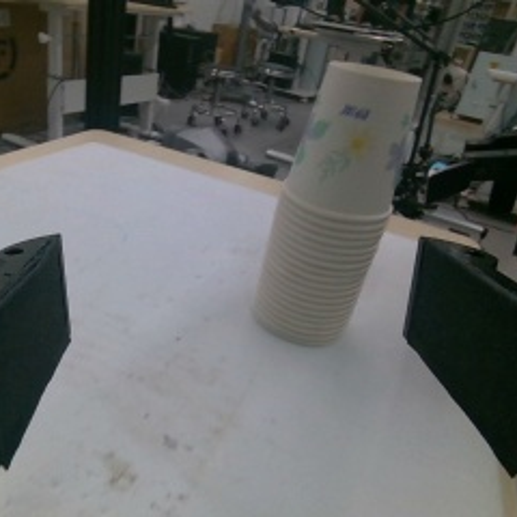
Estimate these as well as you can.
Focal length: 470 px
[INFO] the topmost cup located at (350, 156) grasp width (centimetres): 5.7
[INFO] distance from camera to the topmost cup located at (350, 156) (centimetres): 26.5
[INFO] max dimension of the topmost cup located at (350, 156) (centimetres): 8.0
